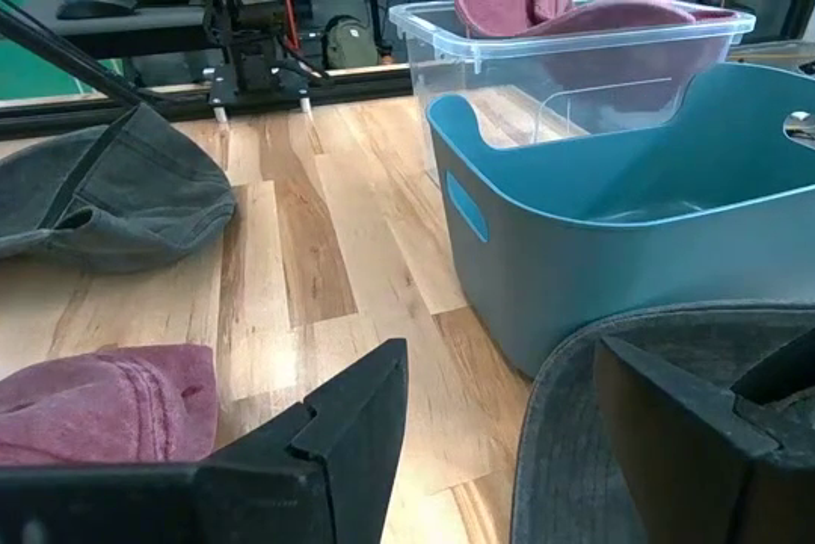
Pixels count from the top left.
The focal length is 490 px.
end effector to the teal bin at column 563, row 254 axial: 4 inches
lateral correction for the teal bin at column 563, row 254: Right
